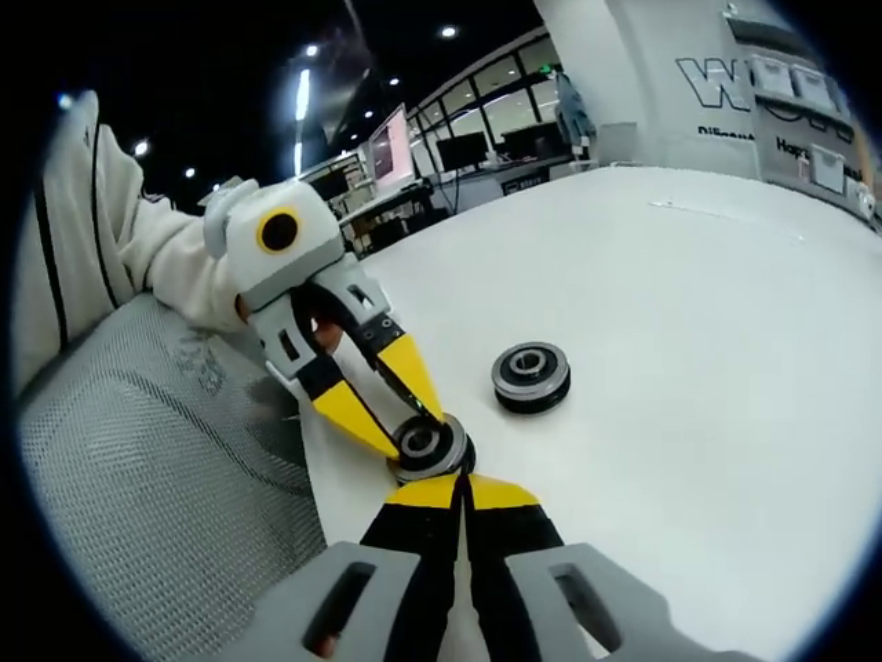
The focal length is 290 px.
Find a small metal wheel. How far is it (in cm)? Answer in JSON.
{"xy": [531, 373], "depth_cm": 14.4}
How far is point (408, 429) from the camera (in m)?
0.14
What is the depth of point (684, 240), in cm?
24.3
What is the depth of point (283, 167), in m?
3.97
